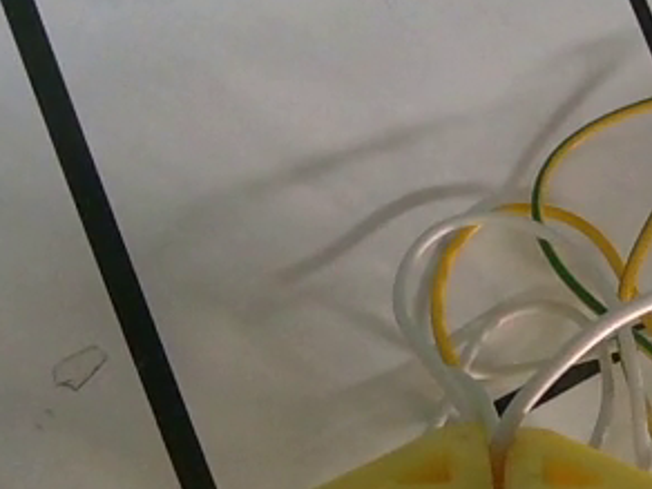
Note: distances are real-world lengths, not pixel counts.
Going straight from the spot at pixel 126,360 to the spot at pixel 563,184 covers seven centimetres.
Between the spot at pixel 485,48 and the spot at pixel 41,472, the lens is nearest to the spot at pixel 41,472.
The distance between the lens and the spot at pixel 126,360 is twelve centimetres.
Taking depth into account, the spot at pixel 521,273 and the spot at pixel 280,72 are five centimetres apart.
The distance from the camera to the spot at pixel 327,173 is thirteen centimetres.
